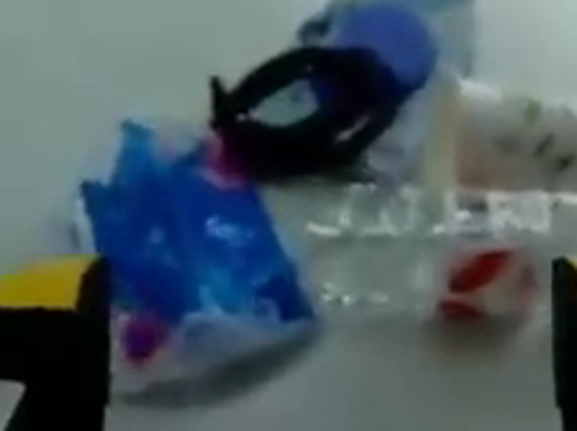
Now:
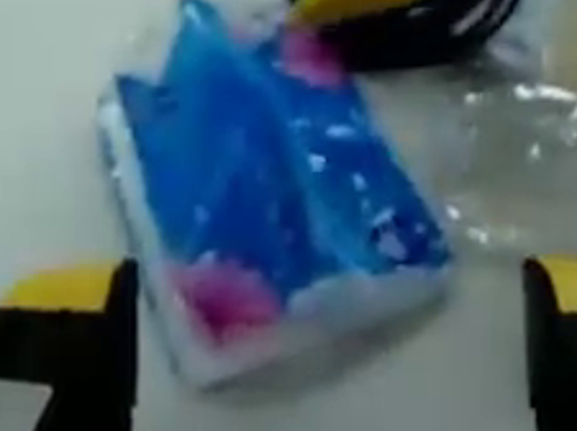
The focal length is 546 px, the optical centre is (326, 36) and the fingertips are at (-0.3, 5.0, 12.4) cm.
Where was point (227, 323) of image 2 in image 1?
[144, 354]
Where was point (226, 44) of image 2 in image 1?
[153, 159]
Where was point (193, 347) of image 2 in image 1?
[121, 368]
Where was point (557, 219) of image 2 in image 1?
[394, 285]
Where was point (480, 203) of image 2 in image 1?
[338, 275]
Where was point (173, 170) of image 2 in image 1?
[116, 249]
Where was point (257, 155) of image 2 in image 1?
[168, 237]
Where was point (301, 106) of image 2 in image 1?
[212, 204]
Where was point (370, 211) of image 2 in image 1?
[253, 280]
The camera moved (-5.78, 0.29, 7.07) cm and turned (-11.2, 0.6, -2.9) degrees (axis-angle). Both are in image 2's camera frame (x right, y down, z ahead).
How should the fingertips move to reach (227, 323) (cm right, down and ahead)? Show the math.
Match in image 1: (144, 354)
Lens distortion: too large to triangulate
Depth by eye ~ 15.4 cm
Right of the camera ~ -3.2 cm
Down from the camera ~ 9.1 cm
From the fingertips = (right, down, depth) - fingertips = (-3.2, 9.1, 15.4) - (-0.3, 5.0, 12.4) = (-2.9, 4.1, 3.0) cm
Between the fingers? no
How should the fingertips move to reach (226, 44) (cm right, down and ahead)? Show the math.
Match in image 1: (153, 159)
Lens distortion: too large to triangulate
Depth by eye ~ 20.1 cm
Right of the camera = (x - centre x) * depth / focal length = (226 - 326) * 20.1 / 546 = -3.7 cm
Down from the camera = (y - centre y) * depth / focal length = (44 - 36) * 20.1 / 546 = 0.3 cm
From the fingertips = (right, down, depth) - fingertips = (-3.7, 0.3, 20.1) - (-0.3, 5.0, 12.4) = (-3.4, -4.7, 7.7) cm
Between the fingers? no
